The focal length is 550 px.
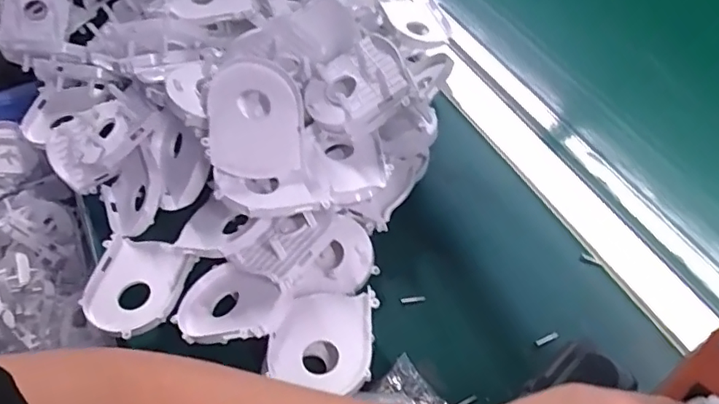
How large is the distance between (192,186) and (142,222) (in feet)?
0.17

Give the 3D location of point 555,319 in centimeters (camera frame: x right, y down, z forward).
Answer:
(14.0, 8.4, 39.4)

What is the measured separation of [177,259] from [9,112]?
51.7 centimetres

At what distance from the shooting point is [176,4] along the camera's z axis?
483mm

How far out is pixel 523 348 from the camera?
382 millimetres

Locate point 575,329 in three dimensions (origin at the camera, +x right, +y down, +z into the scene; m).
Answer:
(0.154, 0.091, 0.391)

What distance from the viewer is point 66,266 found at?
68.8 cm

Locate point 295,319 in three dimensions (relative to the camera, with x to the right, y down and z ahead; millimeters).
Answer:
(-43, 78, 369)

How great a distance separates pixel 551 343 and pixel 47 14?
1.890 ft

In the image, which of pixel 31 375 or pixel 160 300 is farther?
pixel 160 300

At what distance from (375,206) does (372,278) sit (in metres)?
0.06

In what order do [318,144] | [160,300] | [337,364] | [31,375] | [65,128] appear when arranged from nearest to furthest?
[31,375]
[337,364]
[160,300]
[318,144]
[65,128]

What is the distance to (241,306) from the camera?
15.08 inches

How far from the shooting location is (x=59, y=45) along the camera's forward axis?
0.52 m

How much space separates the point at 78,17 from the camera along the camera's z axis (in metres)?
0.60

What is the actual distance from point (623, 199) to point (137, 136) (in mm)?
403

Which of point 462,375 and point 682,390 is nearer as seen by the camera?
point 682,390

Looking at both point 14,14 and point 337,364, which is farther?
point 14,14

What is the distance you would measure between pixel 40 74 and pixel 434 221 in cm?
39.0

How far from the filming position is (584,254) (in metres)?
0.42

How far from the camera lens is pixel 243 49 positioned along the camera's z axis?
0.41 meters

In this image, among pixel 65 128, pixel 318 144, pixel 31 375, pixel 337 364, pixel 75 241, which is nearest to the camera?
pixel 31 375

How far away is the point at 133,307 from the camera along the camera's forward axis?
395mm
